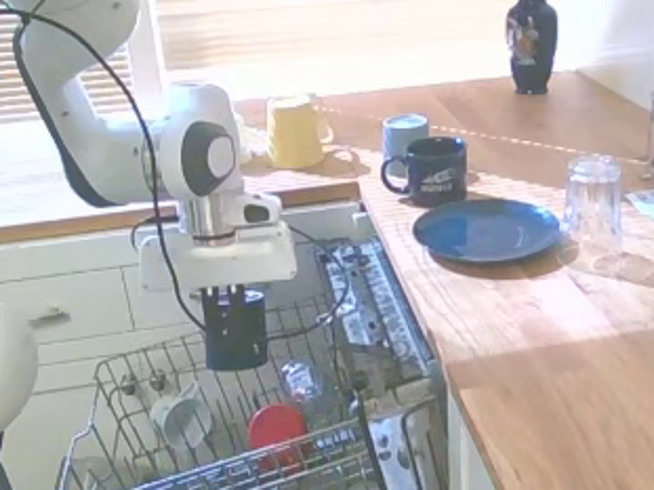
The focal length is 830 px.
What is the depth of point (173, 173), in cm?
90.5
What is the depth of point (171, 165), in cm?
90.2
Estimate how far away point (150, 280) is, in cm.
105.0
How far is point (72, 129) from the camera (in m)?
0.88
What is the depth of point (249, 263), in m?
1.05
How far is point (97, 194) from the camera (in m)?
0.94
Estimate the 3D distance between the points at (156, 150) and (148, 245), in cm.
18.1
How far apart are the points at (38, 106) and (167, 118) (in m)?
0.14
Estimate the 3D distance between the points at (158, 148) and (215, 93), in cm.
12.3
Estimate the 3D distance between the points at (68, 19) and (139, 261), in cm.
39.8
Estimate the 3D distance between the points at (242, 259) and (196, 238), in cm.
6.4
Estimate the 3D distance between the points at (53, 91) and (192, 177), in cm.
16.7
